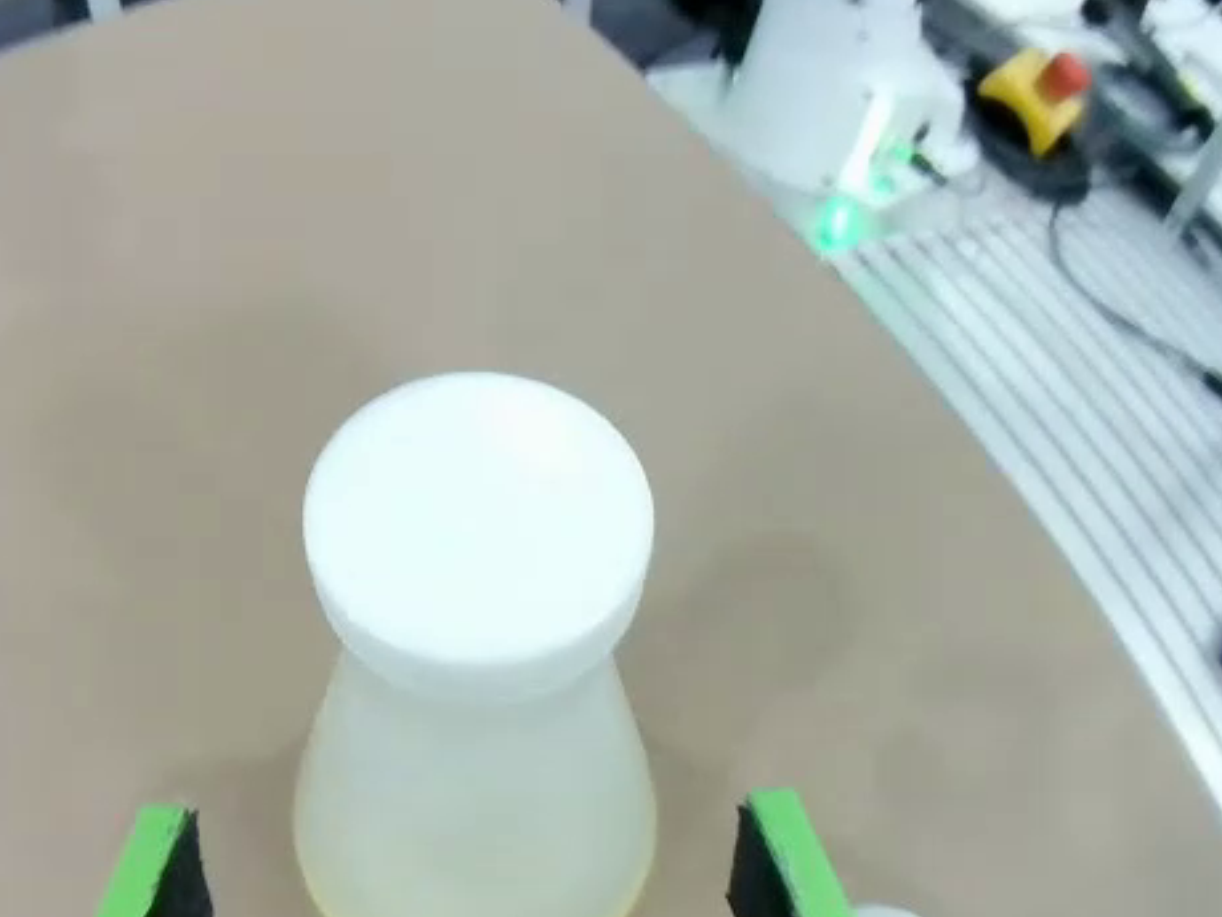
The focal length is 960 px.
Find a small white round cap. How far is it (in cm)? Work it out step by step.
Position in the image: (479, 509)
Endpoints: (306, 535), (652, 535)
Apparent size = 652 - 306 = 346 px
Real size ≈ 4.8 cm
Depth = focal length * real size / apparent size = 960 * 4.8 / 346 = 13.3 cm
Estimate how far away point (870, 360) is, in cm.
38.2
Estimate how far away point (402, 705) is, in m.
0.146
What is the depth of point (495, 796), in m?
0.164
